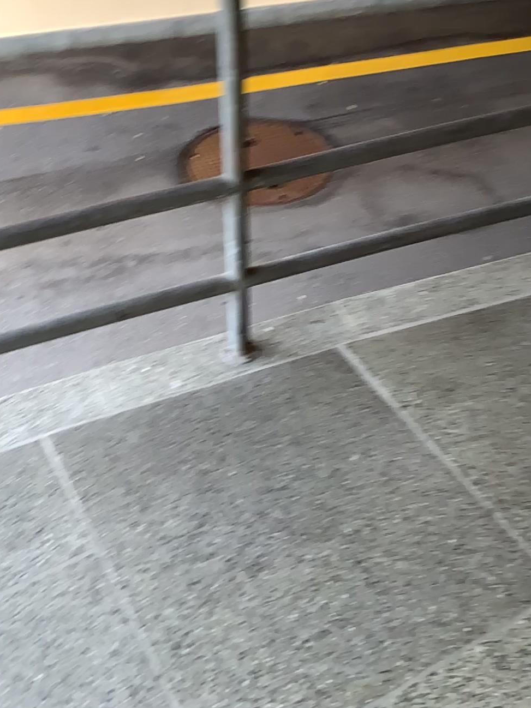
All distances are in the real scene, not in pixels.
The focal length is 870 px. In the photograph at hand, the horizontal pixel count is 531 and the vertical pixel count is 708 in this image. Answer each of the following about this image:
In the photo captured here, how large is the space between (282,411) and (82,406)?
44 cm

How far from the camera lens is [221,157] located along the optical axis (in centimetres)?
159

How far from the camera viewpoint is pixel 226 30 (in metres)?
1.41

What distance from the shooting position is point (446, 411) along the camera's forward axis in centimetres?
187

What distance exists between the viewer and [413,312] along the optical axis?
2.08 metres

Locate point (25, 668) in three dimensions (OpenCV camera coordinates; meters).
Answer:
(-0.40, 0.53, 1.48)

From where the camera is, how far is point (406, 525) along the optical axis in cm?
167

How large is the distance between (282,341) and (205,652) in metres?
0.79

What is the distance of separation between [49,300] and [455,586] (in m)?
2.24

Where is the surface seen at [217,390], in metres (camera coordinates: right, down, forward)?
(-0.11, 0.08, 1.92)

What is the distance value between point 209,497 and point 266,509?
0.12 meters

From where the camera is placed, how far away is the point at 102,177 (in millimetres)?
4117

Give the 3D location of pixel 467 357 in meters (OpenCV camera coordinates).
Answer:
(0.45, 0.01, 1.98)

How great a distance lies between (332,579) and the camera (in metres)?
1.60

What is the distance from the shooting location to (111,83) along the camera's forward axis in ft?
15.8

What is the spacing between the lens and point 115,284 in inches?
135
